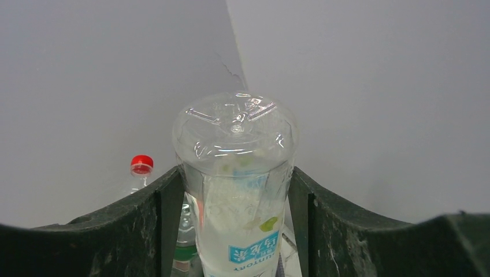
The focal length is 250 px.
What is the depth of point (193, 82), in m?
0.429
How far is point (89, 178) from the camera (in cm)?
40.0
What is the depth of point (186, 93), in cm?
43.2
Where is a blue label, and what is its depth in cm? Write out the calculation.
Position in the image: (262, 248)
Edge pixels: (228, 257), (277, 242)
Span in pixels = sqrt((277 - 228)**2 + (257 - 242)**2) = 51 px
Physical span ~ 2.9 cm
Distance from the camera = focal length * physical span / span in pixels = 250 * 2.9 / 51 = 14.2 cm
